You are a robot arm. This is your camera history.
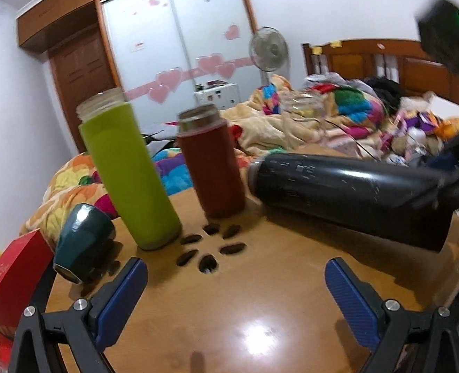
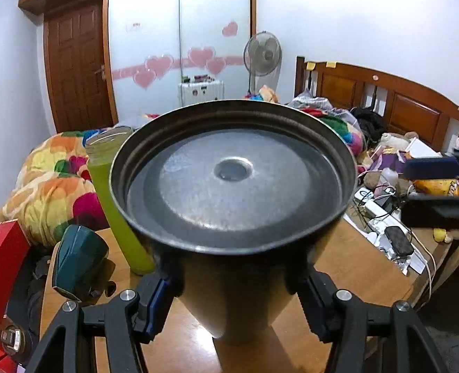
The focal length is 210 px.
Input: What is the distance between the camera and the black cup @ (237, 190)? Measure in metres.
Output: 0.090
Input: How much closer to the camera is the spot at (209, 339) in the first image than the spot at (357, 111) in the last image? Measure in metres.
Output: 0.804
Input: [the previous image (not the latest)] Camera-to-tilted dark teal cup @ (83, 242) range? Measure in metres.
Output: 0.205
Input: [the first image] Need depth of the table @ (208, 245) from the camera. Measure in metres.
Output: 0.222
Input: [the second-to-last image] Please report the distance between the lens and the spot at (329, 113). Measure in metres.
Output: 0.733
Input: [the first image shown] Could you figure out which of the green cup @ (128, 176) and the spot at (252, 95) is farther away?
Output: spot at (252, 95)
